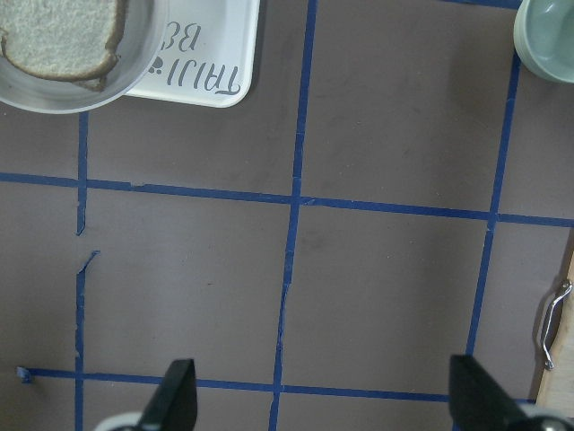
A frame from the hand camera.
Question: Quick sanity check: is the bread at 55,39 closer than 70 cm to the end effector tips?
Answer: Yes

